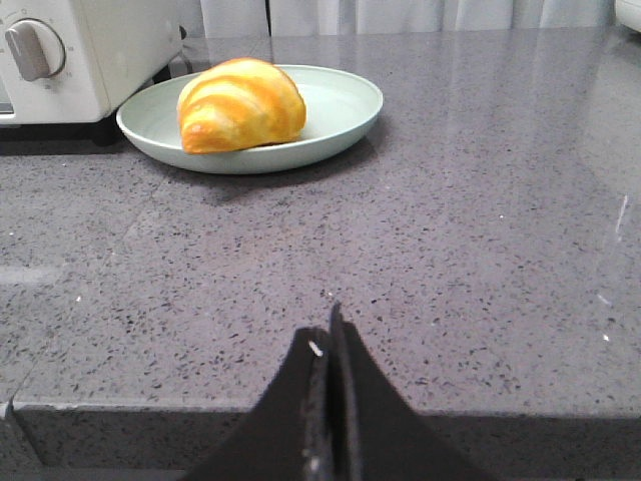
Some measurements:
whats the distance gripper tips -> the bread seen at (243, 104)
Use cm. No need to be exact. Reply in plain English.
I estimate 20 cm.

In the photo, does the plate seen at (344, 102) appear to the left of the hand? Write 1 for yes and 0 for no.
0

How far ahead along the tool axis is the plate seen at (344, 102) from the TCP? Use cm. No need to be exact. Reply in plain English.
Roughly 32 cm ahead of the tips.

